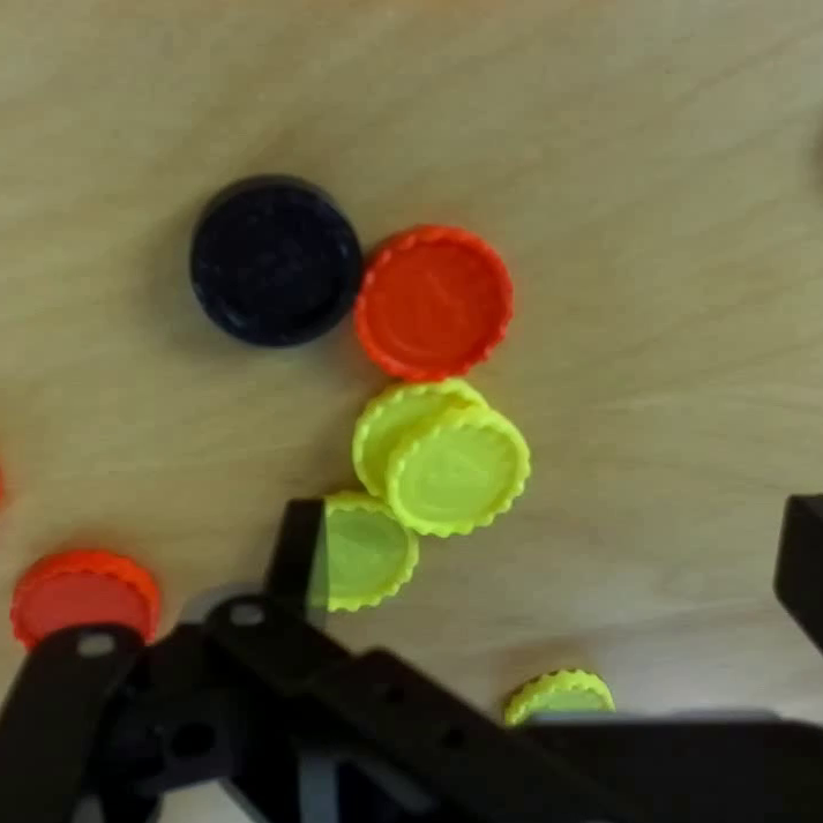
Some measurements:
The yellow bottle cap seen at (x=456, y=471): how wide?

0.032m

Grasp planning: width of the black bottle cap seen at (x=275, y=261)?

0.031m

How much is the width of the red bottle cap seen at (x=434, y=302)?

0.032m

